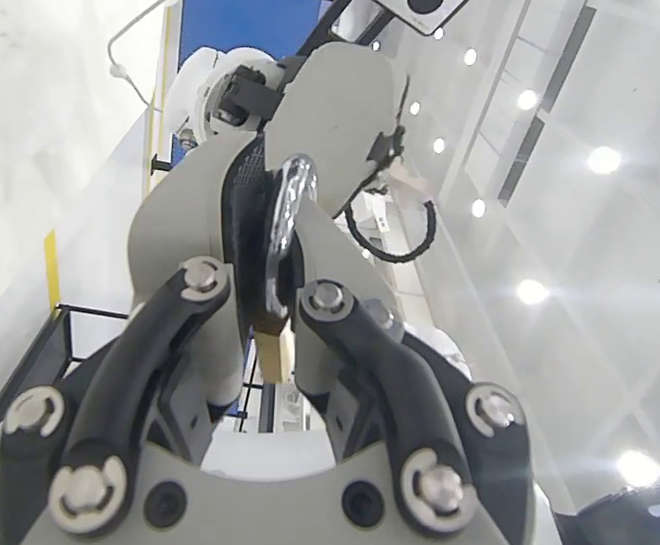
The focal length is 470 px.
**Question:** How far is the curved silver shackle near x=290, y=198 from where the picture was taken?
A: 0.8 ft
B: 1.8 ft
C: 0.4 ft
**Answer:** C

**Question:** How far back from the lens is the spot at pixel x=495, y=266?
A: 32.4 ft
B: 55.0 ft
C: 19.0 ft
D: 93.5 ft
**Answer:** C

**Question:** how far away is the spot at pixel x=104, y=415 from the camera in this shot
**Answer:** 0.2 ft

